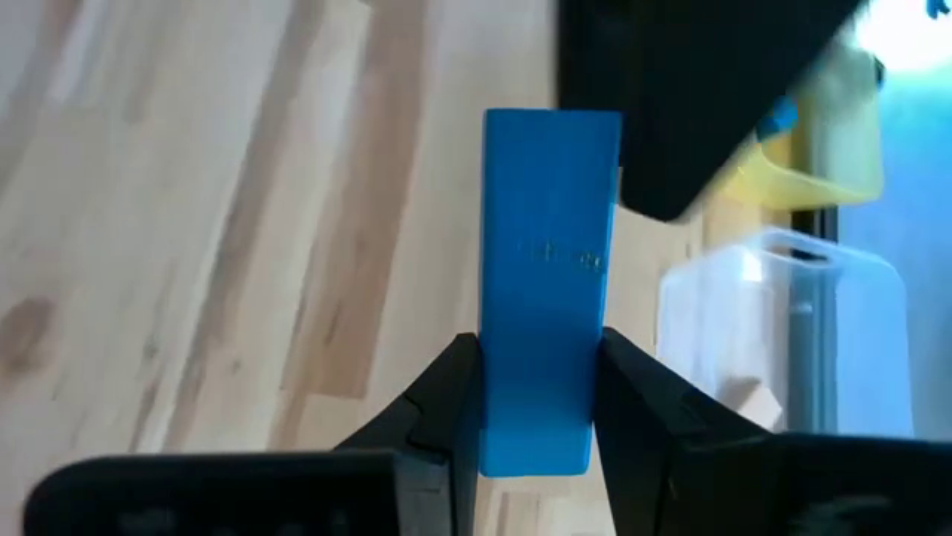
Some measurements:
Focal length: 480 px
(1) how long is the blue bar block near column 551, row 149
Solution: 0.071 meters
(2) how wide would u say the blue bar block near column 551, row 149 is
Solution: 0.023 meters
